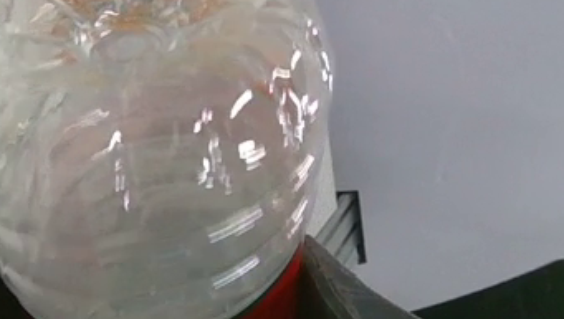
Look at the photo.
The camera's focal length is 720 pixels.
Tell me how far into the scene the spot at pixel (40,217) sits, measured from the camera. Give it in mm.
about 97mm
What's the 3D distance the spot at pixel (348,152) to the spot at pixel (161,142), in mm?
about 745mm
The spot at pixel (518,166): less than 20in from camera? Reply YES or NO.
NO
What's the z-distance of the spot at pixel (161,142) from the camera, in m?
about 0.100m
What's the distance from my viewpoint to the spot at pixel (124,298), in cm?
about 10.2cm
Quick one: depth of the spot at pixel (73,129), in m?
about 0.098m
